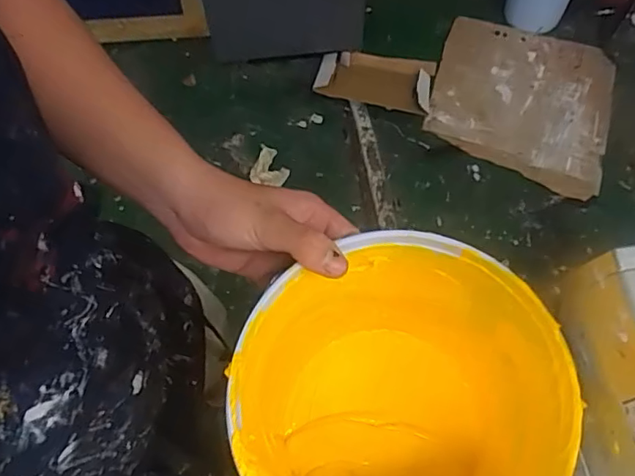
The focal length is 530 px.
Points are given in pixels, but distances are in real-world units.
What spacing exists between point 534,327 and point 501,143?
1.621 meters

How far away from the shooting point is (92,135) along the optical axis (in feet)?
1.191

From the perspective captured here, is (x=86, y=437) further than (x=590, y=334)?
Yes

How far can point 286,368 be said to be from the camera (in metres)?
0.410

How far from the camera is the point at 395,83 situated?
190.5 centimetres

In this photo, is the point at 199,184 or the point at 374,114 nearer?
the point at 199,184

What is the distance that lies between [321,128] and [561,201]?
32.42 inches

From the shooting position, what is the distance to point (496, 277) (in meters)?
0.339

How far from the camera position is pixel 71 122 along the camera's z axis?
36.2cm

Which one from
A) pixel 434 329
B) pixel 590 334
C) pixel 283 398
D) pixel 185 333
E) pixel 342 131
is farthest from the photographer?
pixel 342 131

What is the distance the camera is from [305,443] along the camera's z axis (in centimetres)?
44.5

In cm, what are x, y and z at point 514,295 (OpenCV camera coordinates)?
(12.6, 3.7, 33.4)

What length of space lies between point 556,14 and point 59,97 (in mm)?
2129

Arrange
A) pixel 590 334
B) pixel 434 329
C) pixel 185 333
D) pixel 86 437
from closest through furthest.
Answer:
pixel 590 334 → pixel 86 437 → pixel 434 329 → pixel 185 333

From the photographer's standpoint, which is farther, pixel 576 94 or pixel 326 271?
pixel 576 94

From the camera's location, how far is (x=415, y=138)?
71.92 inches

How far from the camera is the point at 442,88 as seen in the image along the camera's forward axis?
193.5 centimetres

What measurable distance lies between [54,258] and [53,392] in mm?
77

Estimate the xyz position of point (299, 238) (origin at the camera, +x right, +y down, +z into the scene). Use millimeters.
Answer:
(-10, 1, 327)

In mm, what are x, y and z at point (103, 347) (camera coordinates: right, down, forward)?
(-140, 73, 350)

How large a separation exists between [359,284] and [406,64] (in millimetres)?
1699

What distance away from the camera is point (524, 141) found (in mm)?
1828

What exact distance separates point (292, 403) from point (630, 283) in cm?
28.1
